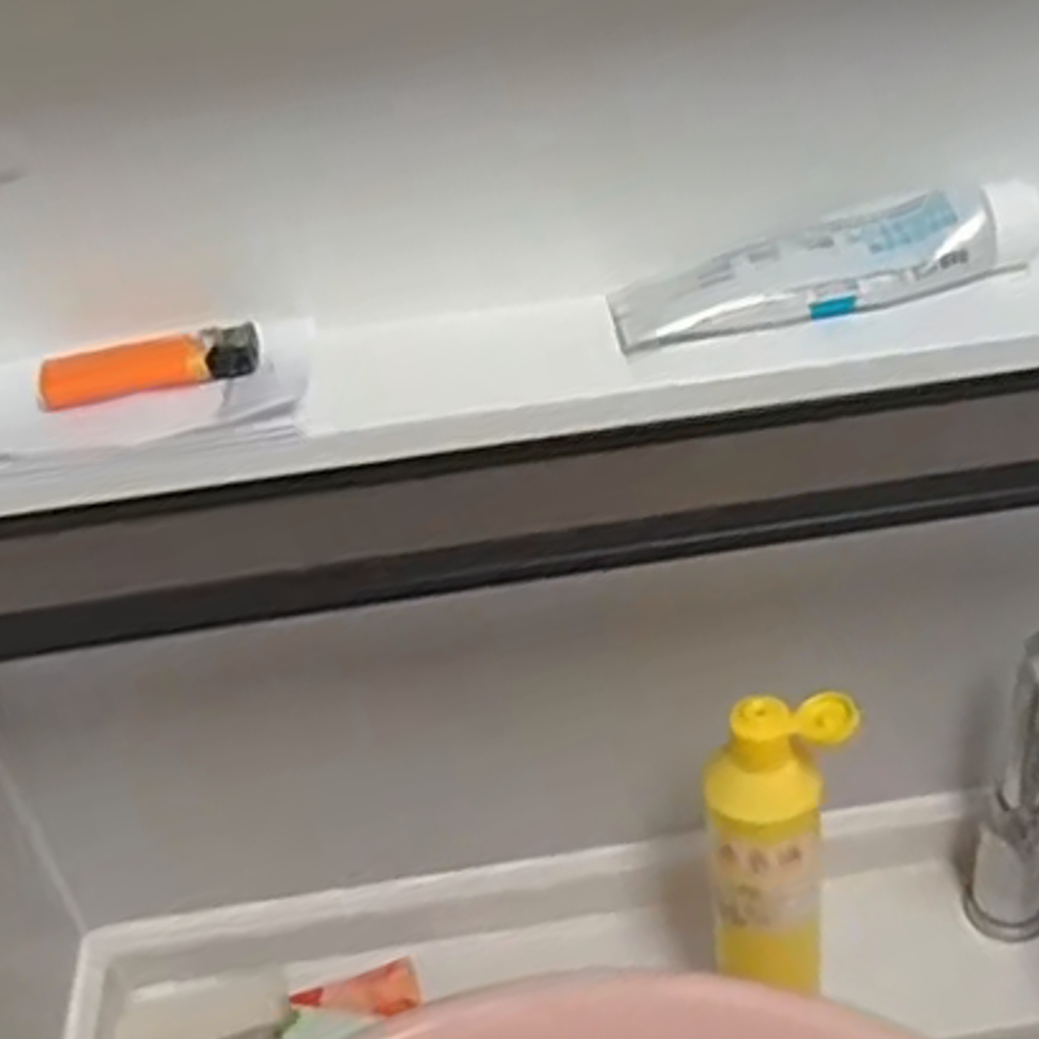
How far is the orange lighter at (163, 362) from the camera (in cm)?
53.7
